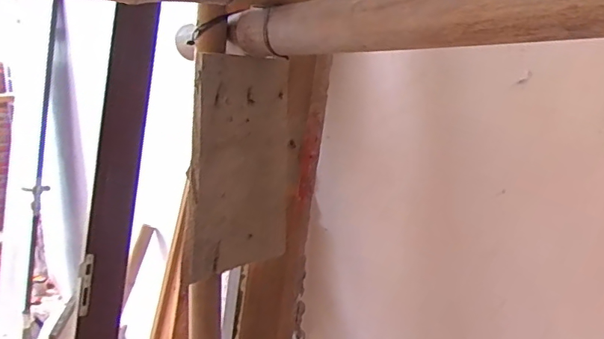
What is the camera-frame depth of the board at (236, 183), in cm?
66.4
